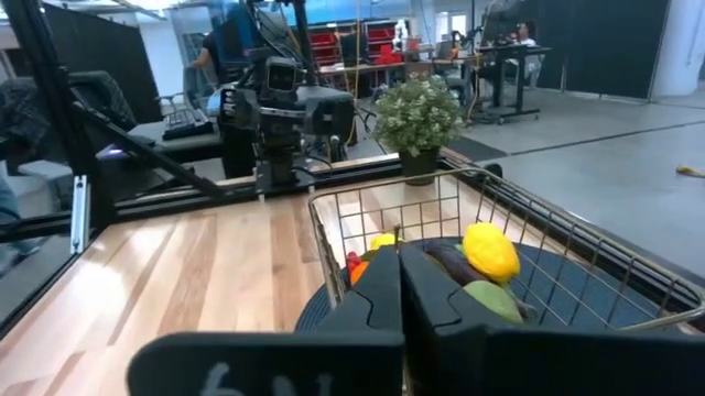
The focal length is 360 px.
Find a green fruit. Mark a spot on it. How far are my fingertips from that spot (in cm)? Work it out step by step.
Where the fingertips would meet: pixel (393, 262), depth ≈ 10.9 cm
Green fruit: pixel (483, 290), depth ≈ 29.5 cm
Ahead = object depth - fingertip depth = 29.5 - 10.9 = 18.6 cm
Right of the fingertips ≈ 9.3 cm
Down from the fingertips ≈ 5.6 cm
Distance = sqrt(ahead^2 + right^2 + down^2) = sqrt(18.6^2 + 9.3^2 + 5.6^2) = 21.5 cm
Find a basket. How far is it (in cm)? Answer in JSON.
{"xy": [593, 286], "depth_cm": 41.2}
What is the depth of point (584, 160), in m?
3.300
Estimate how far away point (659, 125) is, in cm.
395.4
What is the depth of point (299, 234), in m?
0.610
